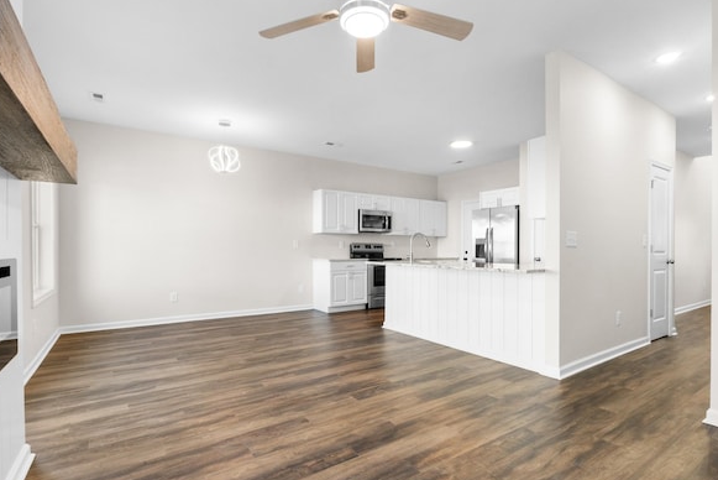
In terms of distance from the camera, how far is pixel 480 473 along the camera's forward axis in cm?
177

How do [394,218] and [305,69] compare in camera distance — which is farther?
[394,218]

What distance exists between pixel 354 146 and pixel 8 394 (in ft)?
16.5

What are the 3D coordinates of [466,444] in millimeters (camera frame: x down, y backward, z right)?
(1113, -2022, 585)

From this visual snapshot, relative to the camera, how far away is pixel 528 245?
517 centimetres

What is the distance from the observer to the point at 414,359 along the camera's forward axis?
11.6 ft

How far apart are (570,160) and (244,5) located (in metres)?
2.71

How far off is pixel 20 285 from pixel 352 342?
3045 millimetres

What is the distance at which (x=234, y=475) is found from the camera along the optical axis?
1.75 meters

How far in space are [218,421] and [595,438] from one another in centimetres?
220

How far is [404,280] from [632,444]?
284cm

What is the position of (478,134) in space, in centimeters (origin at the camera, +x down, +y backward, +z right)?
(-147, -526, 167)

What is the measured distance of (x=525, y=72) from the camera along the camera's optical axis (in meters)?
3.41

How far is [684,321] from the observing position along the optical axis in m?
5.25

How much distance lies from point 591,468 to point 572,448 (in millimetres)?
177

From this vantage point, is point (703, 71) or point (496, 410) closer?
point (496, 410)

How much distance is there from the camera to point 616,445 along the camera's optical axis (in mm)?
1999

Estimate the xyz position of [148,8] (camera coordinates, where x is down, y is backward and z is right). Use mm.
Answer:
(-1510, -2467, -1371)

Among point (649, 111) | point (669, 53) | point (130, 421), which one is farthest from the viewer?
point (649, 111)

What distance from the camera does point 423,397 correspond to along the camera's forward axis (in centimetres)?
264

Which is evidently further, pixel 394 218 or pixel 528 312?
pixel 394 218

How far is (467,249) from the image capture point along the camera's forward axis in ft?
24.7

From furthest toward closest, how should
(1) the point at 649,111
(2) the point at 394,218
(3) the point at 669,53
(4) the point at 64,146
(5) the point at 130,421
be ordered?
(2) the point at 394,218
(1) the point at 649,111
(3) the point at 669,53
(5) the point at 130,421
(4) the point at 64,146
